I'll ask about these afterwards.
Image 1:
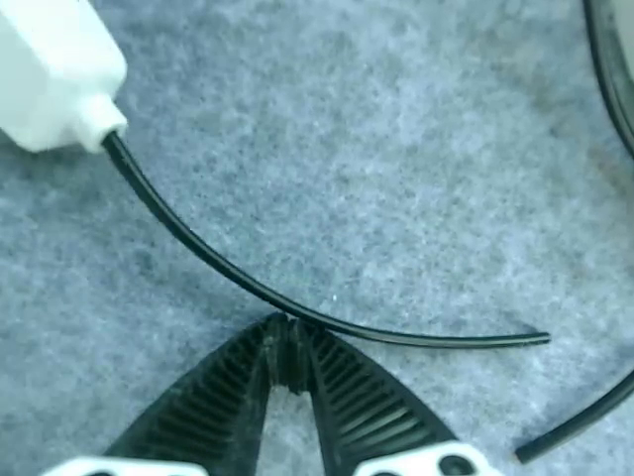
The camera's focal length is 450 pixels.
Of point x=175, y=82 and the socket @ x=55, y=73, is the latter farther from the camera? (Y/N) N
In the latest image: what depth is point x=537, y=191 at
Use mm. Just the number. 126
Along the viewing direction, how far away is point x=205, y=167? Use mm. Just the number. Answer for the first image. 120
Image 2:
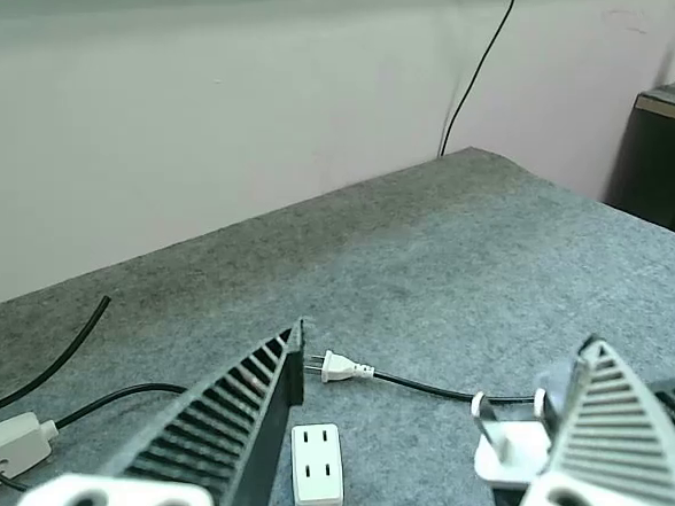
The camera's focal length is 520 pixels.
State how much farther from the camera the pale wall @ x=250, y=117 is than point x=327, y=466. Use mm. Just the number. 244
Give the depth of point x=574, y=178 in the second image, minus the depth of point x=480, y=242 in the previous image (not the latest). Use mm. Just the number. 1002
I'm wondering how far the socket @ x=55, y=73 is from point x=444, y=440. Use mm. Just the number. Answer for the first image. 105
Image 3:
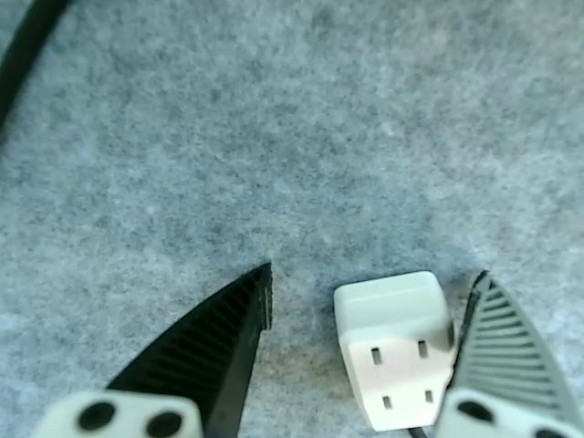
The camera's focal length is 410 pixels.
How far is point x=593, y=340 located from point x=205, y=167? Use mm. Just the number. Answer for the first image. 121
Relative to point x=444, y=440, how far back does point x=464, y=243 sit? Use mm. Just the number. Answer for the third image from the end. 47
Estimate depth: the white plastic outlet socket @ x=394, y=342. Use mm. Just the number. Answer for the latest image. 106
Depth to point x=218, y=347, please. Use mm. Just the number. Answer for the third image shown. 94
